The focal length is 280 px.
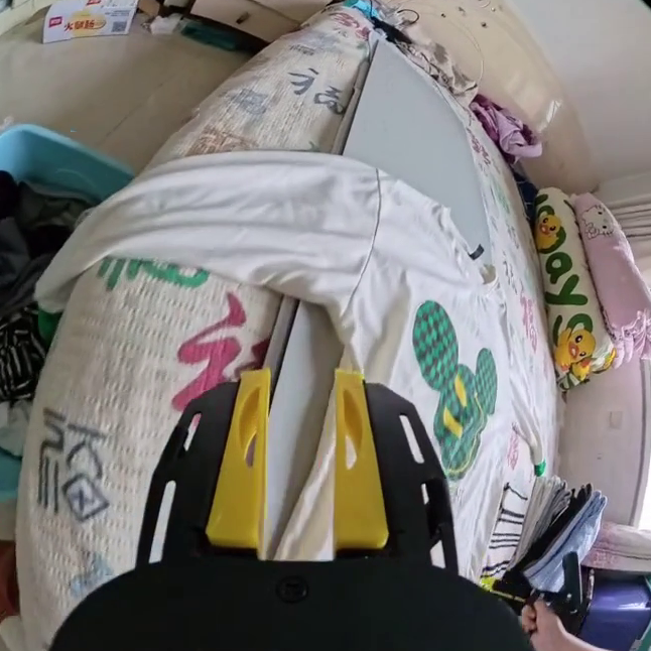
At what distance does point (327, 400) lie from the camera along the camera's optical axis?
0.816 feet

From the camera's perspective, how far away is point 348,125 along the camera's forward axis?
1.206 feet

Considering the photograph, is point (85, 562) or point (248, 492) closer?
point (248, 492)

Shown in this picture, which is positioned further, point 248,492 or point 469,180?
point 469,180

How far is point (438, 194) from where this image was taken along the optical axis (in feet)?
1.604

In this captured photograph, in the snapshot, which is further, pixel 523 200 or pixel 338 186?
pixel 523 200

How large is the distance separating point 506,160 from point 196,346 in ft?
6.105

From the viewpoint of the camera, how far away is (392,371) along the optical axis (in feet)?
0.985

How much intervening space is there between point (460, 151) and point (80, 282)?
932 millimetres

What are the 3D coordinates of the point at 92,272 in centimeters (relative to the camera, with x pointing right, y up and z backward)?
(-17.3, 4.7, -16.6)

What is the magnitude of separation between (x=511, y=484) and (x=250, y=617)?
770mm

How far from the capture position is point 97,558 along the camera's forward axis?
11.5 cm

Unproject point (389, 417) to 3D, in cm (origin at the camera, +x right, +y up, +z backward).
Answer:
(2.2, -3.1, -9.2)

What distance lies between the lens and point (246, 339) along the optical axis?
0.218m

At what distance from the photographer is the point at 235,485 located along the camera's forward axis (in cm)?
6.5

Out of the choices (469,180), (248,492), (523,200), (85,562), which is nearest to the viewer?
(248,492)

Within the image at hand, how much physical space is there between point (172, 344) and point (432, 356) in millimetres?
304

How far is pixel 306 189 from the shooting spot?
28.4 centimetres

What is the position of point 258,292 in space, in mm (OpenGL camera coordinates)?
(-56, 28, -234)

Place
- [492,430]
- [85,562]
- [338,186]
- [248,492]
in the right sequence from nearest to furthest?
1. [248,492]
2. [85,562]
3. [338,186]
4. [492,430]

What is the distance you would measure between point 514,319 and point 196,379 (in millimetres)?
771

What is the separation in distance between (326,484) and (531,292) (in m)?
1.075

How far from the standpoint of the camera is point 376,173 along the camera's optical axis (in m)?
0.362
